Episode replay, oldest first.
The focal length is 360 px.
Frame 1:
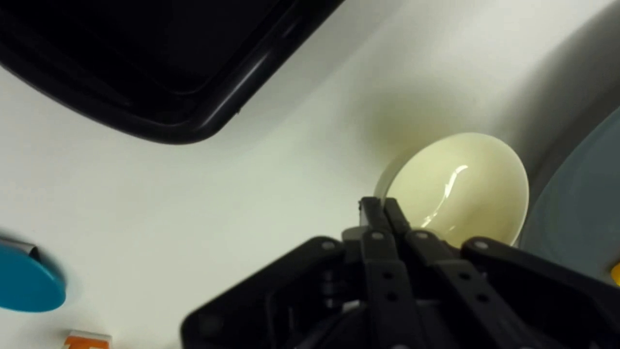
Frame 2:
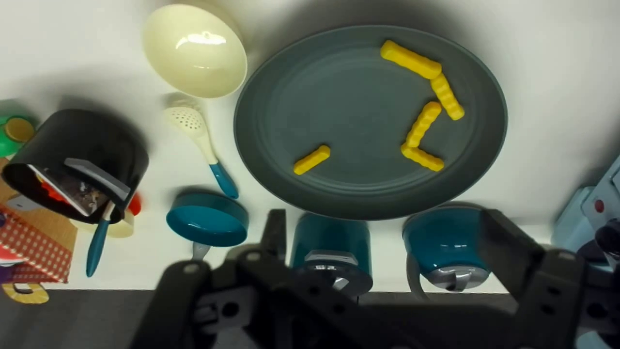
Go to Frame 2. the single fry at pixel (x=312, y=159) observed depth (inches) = 15.6
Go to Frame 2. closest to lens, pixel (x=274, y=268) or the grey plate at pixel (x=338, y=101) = pixel (x=274, y=268)
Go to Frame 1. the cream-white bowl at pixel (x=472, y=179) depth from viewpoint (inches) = 7.2
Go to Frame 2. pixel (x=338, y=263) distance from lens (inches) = 16.7
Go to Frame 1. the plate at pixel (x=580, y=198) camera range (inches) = 8.7
